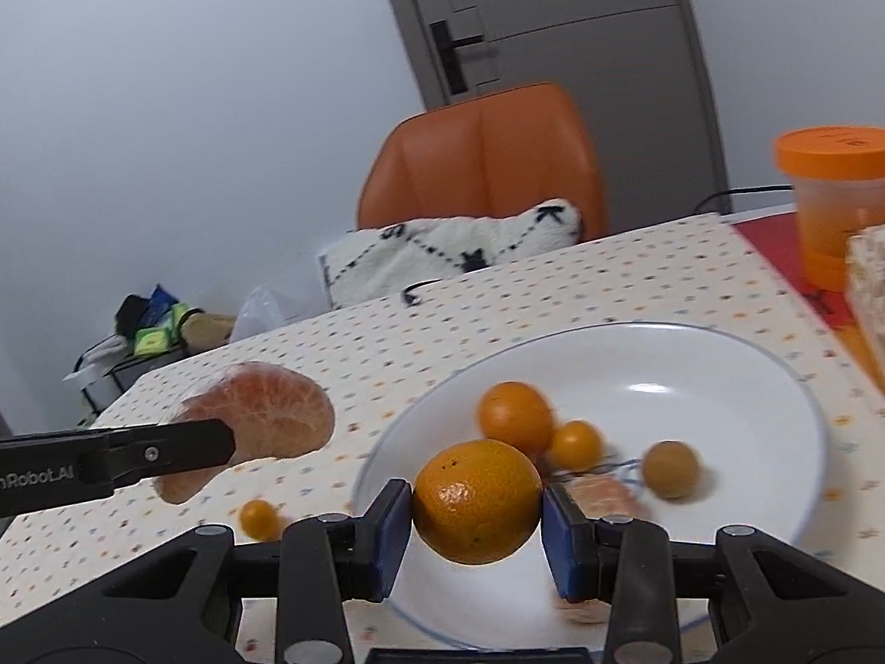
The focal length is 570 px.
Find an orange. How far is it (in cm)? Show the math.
Pixel: (511, 413)
Edges: (481, 400), (552, 430)
Apparent size = √((552 - 481)² + (430 - 400)²) = 77 px
Actual size ≈ 3.8 cm
Distance = focal length × actual size / apparent size = 570 × 3.8 / 77 = 28.1 cm
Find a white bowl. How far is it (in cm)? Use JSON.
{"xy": [645, 382], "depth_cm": 29.4}
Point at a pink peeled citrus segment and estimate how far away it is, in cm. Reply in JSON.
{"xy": [277, 413], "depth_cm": 22.4}
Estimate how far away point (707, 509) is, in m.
0.220
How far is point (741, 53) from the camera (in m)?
1.220
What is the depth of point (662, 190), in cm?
171.0
